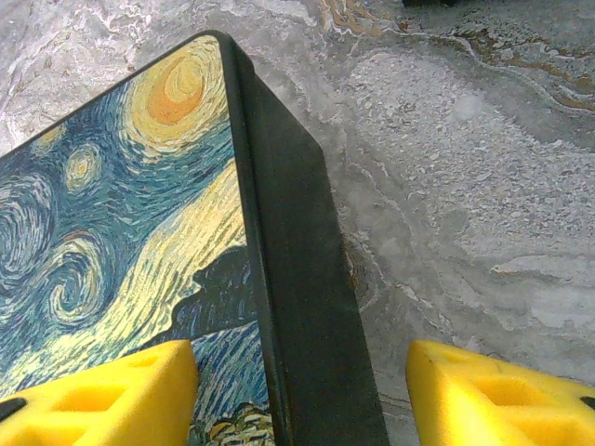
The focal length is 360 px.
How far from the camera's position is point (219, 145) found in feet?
0.318

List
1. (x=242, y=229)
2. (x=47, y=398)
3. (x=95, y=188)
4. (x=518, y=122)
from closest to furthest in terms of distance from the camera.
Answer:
(x=47, y=398), (x=242, y=229), (x=95, y=188), (x=518, y=122)

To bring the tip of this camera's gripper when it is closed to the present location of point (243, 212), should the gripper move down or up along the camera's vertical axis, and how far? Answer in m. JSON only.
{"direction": "up", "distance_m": 0.038}

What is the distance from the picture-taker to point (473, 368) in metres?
0.074

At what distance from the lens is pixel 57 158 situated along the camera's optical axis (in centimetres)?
12.9

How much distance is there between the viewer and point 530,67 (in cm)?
15.4

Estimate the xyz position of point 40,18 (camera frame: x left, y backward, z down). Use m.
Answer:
(0.275, -0.382, -0.217)

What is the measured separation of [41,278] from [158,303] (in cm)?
5.4

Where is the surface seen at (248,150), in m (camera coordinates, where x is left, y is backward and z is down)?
(0.013, -0.093, -0.019)

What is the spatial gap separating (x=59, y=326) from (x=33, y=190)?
5.3 cm

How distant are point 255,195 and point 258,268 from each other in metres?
0.018

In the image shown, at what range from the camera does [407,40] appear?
18.4 cm

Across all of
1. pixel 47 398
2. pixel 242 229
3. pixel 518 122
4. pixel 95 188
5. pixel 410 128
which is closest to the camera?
pixel 47 398

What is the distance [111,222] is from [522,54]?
178 millimetres

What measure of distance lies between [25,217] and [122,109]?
5.5 centimetres

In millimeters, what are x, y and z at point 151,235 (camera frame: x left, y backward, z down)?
(42, -103, 4)

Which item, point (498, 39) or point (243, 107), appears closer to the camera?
point (243, 107)

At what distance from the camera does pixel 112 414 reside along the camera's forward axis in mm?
60

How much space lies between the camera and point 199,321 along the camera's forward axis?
0.292 ft

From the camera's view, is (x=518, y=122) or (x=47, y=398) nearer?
(x=47, y=398)

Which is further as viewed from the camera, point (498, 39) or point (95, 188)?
point (498, 39)

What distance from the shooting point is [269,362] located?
0.078 metres

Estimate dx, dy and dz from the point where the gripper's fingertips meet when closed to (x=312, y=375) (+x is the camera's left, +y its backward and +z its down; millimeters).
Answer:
(-2, 5, 2)

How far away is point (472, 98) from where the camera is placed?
16.2cm

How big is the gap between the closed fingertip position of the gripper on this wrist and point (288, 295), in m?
0.018

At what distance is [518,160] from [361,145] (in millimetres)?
69

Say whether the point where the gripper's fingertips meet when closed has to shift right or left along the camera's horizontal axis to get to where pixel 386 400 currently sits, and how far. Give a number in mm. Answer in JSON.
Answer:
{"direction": "right", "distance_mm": 35}
